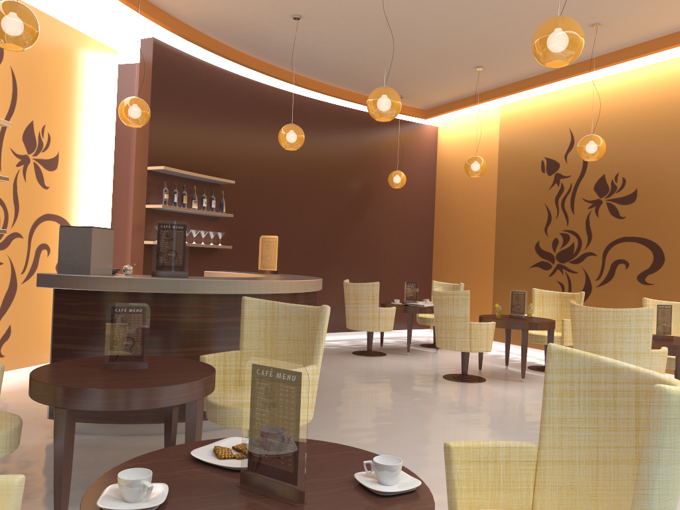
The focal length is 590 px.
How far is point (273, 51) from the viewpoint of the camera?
7783mm

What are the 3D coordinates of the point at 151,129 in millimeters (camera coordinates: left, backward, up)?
(2213, -6921, 1471)

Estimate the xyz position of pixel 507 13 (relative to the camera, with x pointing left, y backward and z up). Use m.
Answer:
(-1.79, -6.32, 2.59)

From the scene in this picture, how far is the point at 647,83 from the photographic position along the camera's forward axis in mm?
7357

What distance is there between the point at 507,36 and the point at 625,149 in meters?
2.18

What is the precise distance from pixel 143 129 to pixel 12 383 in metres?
3.12

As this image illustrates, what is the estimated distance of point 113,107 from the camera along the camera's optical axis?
24.3ft

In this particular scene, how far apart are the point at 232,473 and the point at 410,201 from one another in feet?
29.9

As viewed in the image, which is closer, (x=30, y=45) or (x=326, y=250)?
(x=30, y=45)

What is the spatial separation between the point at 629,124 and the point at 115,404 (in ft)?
23.7

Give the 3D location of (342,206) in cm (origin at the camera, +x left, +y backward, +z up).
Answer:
(-4, -964, 79)

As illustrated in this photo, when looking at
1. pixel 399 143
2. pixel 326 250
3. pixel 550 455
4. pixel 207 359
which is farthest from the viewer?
pixel 399 143

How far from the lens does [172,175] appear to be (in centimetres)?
725

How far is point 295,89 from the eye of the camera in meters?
9.05

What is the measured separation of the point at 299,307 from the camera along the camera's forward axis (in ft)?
12.2

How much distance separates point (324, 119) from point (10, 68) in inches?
182

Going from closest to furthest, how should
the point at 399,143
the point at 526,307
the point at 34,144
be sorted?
the point at 34,144, the point at 526,307, the point at 399,143

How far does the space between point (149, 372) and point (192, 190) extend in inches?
195

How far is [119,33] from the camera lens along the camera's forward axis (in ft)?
23.1

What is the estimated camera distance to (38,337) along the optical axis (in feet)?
21.0

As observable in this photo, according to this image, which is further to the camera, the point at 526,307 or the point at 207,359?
the point at 526,307

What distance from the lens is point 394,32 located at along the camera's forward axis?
6.98m

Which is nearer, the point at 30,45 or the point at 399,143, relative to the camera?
the point at 30,45
